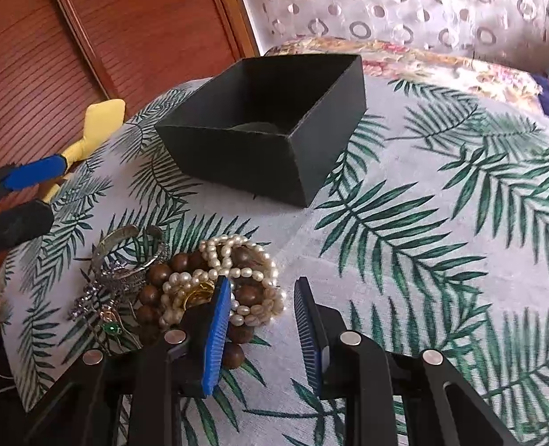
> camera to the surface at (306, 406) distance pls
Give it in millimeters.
Estimated at 103 mm.
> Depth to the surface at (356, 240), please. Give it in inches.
Estimated at 6.0 in.
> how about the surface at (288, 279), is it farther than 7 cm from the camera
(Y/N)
Y
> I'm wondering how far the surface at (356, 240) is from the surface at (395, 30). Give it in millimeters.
Just about 2034 mm.
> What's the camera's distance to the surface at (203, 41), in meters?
It's about 1.010 m away.
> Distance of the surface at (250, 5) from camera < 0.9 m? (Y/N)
N
